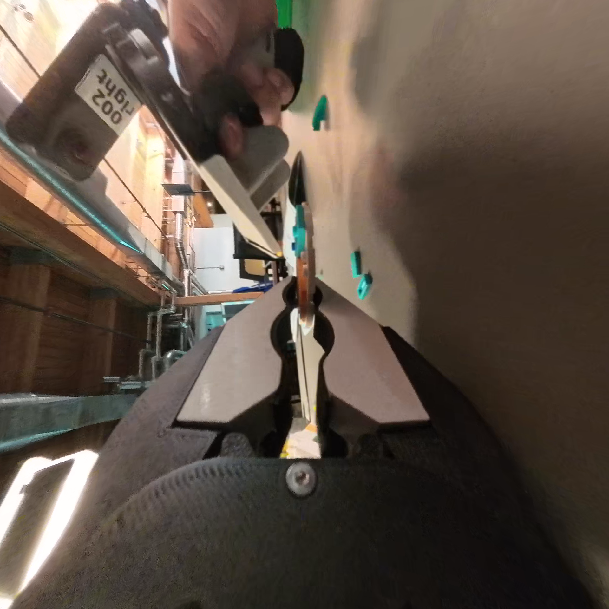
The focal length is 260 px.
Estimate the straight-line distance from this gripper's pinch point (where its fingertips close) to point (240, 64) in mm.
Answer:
144

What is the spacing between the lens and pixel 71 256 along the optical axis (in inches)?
118.05

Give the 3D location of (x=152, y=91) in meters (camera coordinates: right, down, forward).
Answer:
(-0.080, -0.113, 0.135)

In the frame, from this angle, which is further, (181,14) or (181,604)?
(181,14)

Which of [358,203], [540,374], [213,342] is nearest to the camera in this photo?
[540,374]

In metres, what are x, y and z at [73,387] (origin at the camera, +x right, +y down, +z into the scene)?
(-3.140, 1.121, 3.468)

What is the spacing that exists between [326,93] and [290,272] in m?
0.391

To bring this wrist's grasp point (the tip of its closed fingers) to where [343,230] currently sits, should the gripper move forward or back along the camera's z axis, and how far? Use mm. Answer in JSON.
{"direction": "forward", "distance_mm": 42}

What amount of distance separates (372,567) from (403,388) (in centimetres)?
4.1

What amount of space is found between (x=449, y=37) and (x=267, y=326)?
10.6 cm

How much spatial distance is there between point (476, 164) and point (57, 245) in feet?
12.705

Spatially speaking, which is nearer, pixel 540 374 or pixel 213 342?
pixel 540 374

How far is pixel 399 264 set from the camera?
115mm

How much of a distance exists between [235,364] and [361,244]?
11.2cm

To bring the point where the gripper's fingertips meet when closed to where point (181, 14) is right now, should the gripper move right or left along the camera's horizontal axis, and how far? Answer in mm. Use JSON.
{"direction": "left", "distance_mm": 66}

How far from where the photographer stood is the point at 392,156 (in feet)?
0.374

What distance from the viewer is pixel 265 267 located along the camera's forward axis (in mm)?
2921

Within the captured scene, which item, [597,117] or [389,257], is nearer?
[597,117]

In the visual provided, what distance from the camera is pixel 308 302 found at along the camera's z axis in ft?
0.369

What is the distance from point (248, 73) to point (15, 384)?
3.739 metres

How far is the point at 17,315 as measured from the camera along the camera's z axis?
8.624 ft

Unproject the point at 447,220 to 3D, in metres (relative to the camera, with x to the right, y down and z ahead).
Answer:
(0.046, -0.027, 0.083)

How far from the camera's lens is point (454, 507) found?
0.047m

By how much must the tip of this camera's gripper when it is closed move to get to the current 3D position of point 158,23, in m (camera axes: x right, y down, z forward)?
(-0.099, -0.175, 0.021)

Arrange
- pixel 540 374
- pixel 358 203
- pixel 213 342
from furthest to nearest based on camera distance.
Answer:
pixel 358 203 > pixel 213 342 > pixel 540 374

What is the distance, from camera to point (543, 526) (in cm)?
5.9

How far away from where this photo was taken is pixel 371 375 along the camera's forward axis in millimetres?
77
